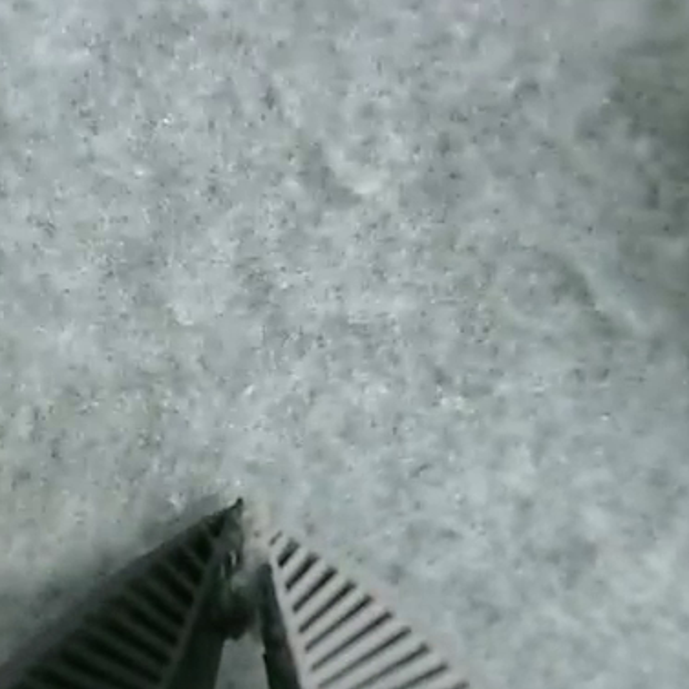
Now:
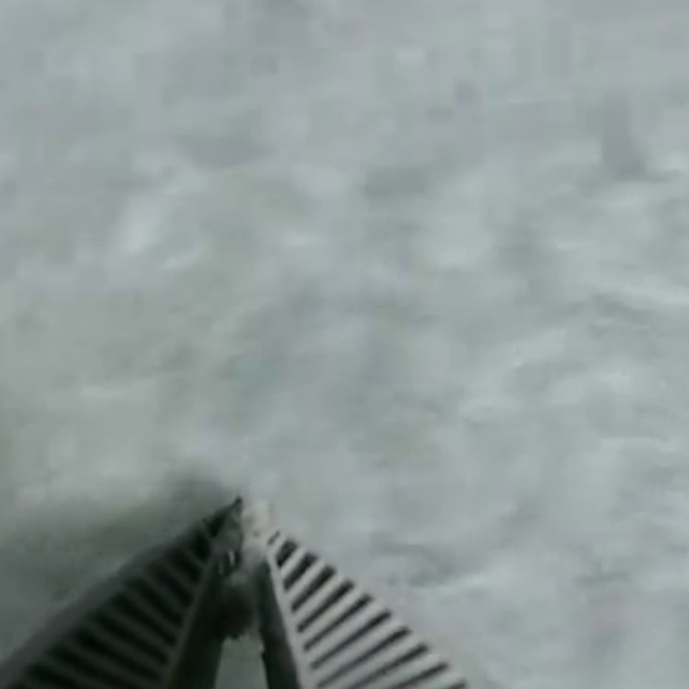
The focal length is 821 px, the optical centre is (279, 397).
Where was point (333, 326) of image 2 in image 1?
[89, 409]
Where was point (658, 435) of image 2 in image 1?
[395, 428]
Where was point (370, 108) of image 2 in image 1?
[71, 203]
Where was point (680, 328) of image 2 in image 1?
[388, 325]
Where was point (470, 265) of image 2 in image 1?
[194, 320]
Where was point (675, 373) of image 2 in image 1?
[395, 368]
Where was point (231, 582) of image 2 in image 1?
moved
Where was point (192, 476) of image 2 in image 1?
out of view
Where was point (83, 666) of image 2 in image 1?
on the gripper
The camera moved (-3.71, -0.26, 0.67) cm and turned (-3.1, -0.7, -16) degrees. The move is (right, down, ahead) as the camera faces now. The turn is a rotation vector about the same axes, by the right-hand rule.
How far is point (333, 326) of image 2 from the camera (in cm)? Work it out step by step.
In image 1: (89, 409)
Lens distortion: small
With the camera's turn undone = (89, 409) rotated by (3.1, 0.7, 16) degrees = (109, 314)
Shift in x = 109 − 333 = -224 px
Pixels from centre = 109 − 279 = -170 px
Depth = (focal length × move right − pixels from centre × move ahead) ÷ shift = (821 × (-3.71) − (-170) × 0.67) ÷ (-224) = (-3045.91 − (-113.9)) ÷ (-224) = -2932.01 ÷ (-224) = 13.1 cm
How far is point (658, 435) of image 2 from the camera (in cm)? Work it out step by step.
In image 1: (395, 428)
Lens distortion: small
With the camera's turn undone = (395, 428) rotated by (3.1, 0.7, 16) degrees = (398, 416)
Shift in x = 398 − 658 = -260 px
Pixels from centre = 398 − 279 = 119 px
Depth = (focal length × move right − pixels from centre × move ahead) ÷ shift = (821 × (-3.71) − 119 × 0.67) ÷ (-260) = (-3045.91 − 79.73) ÷ (-260) = -3125.64 ÷ (-260) = 12.0 cm
